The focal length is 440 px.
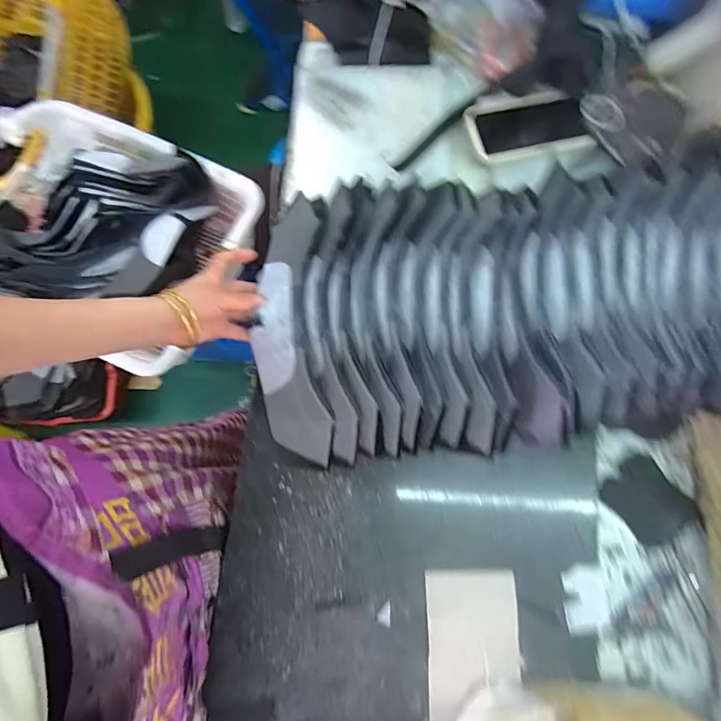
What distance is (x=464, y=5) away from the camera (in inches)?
23.14

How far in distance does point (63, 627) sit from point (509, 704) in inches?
15.46

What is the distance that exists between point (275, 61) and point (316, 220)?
1.090 metres

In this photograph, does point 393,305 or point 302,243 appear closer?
point 393,305

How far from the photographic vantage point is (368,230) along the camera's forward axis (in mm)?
484

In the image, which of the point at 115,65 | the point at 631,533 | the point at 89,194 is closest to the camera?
the point at 631,533

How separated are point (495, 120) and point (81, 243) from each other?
25.52 inches

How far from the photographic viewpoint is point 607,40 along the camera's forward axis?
533mm

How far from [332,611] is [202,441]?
25.7 centimetres

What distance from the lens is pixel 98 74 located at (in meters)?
1.035

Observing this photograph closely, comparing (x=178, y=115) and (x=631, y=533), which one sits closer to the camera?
(x=631, y=533)

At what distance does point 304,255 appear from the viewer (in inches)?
19.63

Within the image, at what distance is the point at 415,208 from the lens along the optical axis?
0.495 metres

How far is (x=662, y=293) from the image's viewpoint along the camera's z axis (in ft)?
1.581

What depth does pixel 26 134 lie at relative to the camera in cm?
71.2

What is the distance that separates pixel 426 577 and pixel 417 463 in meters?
0.117

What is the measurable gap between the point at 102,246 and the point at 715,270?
84.0cm

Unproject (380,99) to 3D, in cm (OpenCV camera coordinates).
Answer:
(2.6, -34.0, 56.9)

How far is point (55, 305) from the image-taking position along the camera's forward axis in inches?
14.91

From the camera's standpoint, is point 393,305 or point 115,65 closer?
point 393,305

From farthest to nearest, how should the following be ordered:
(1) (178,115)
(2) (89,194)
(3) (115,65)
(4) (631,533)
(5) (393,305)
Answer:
(1) (178,115) → (3) (115,65) → (2) (89,194) → (4) (631,533) → (5) (393,305)

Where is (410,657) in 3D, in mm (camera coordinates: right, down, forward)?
(51, 298, 438)

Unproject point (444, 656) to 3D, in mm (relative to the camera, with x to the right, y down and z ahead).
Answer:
(84, 297, 437)
